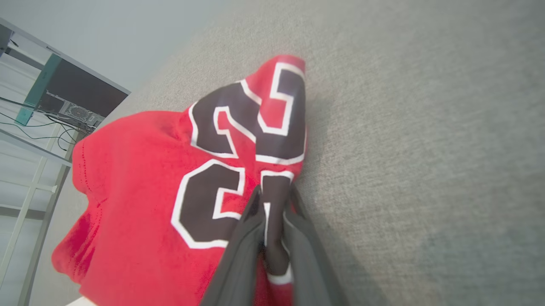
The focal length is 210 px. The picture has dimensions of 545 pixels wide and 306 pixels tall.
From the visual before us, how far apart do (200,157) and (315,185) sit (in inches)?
2.41

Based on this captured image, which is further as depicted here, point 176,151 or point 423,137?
point 176,151

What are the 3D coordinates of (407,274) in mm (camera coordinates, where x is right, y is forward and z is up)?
(46, 69, -35)

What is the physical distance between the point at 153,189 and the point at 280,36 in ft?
0.43

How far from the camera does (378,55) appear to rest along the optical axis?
3.85 inches

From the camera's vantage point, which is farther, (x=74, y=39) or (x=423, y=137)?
(x=74, y=39)

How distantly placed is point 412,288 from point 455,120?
0.198ft

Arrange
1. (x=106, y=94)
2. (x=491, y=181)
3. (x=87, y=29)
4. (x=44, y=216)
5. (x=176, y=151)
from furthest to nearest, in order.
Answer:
(x=44, y=216), (x=106, y=94), (x=87, y=29), (x=176, y=151), (x=491, y=181)

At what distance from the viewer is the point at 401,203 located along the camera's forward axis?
0.247 ft

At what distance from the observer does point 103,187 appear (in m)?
0.15

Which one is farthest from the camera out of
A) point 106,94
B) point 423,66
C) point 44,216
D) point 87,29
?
point 44,216

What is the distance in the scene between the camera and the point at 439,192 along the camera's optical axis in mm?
70

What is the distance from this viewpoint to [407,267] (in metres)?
0.07

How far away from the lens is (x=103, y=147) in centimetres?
14.6

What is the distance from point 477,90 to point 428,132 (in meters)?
0.02

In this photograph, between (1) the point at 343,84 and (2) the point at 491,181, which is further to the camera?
(1) the point at 343,84

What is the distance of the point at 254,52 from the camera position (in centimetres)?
16.1

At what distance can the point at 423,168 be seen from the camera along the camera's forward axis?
74mm

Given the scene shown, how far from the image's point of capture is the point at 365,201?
0.08 metres

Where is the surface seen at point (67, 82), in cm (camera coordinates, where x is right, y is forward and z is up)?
(-111.4, 109.4, 47.8)

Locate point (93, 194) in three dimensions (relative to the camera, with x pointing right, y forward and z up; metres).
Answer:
(-0.135, 0.155, -0.018)

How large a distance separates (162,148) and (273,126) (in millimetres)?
69

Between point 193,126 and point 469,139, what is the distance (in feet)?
0.38
